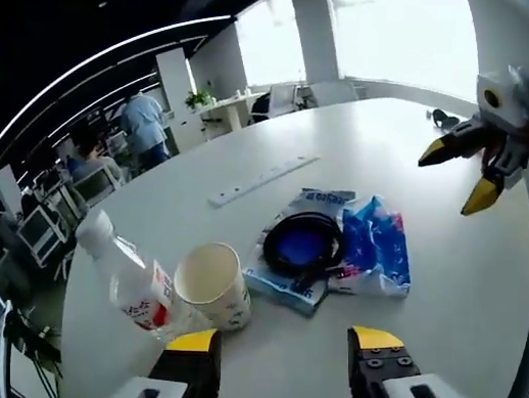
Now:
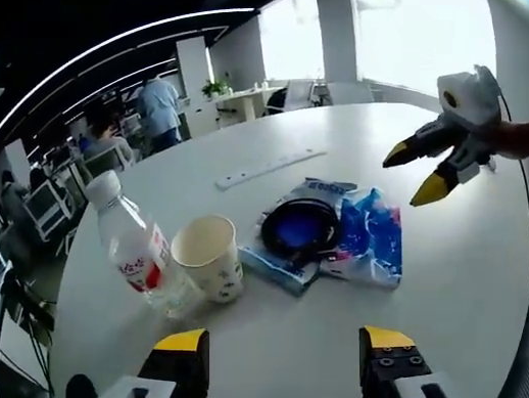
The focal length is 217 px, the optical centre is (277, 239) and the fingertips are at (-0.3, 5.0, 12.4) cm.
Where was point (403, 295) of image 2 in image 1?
[412, 304]
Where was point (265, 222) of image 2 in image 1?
[265, 241]
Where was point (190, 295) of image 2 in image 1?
[198, 325]
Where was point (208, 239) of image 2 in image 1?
[213, 271]
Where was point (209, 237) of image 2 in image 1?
[213, 269]
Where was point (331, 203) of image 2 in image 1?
[331, 214]
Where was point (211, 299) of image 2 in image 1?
[221, 328]
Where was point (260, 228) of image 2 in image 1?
[262, 248]
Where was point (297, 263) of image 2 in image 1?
[304, 283]
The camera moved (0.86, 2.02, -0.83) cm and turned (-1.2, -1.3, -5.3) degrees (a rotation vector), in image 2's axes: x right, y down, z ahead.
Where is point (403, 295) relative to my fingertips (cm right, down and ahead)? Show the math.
Same point in image 1: (412, 304)
Lens distortion: too large to triangulate
Depth: about 21.6 cm
Right of the camera: about 14.8 cm
Down from the camera: about 6.4 cm
From the fingertips = (right, down, depth) - fingertips = (14.8, 6.4, 21.6) - (-0.3, 5.0, 12.4) = (15.1, 1.4, 9.2) cm
Is that point where the fingertips would close? no
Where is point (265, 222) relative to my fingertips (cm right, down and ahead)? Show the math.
Same point in image 1: (265, 241)
Lens distortion: small
With the camera's turn undone = (265, 241) rotated by (1.2, 1.3, 5.3) degrees = (270, 236)
Parallax in y = 236 - 222 = 14 px
Pixels from centre = 236 - 239 = -3 px
Depth = (focal length * move down - pixels from centre * move ahead) / parallax = (217 * 2.02 - (-3) * (-0.83)) / 14 = (438.34 - 2.49) / 14 = 435.85 / 14 = 31.1 cm
Right of the camera = (x - centre x) * depth / focal length = (265 - 277) * 31.1 / 217 = -1.7 cm
Down from the camera = (y - centre y) * depth / focal length = (222 - 239) * 31.1 / 217 = -2.4 cm
From the fingertips = (right, down, depth) - fingertips = (-1.7, -2.4, 31.1) - (-0.3, 5.0, 12.4) = (-1.4, -7.4, 18.7) cm
Is that point where the fingertips would close? no
